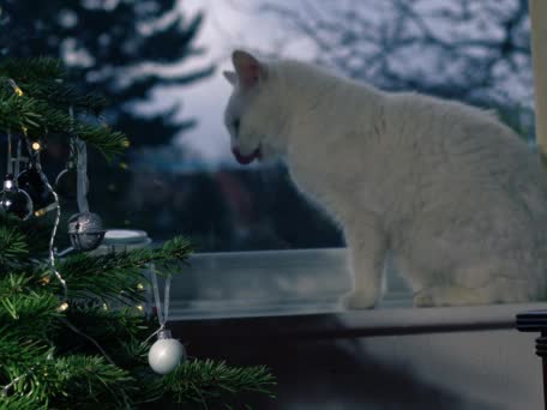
**Tell me the distance between the camera and the spot at pixel 449,330. Reply in plain English.**
The spot at pixel 449,330 lies at roughly 218 centimetres from the camera.

**The spot at pixel 252,323 or the hanging ornament at 164,337, farther from camera? Reply in plain English.**
Depth comparison of the spot at pixel 252,323 and the hanging ornament at 164,337: the farther is the spot at pixel 252,323.

**Can you tell me which is farther away, the spot at pixel 37,326 or the spot at pixel 203,333? Reply in plain English.**
For the spot at pixel 37,326 versus the spot at pixel 203,333, the deeper object is the spot at pixel 203,333.

**how far away is the hanging ornament at 164,337 from the spot at pixel 252,323
Reply in plain English.**
The hanging ornament at 164,337 lies at a distance from the spot at pixel 252,323 of about 65 centimetres.

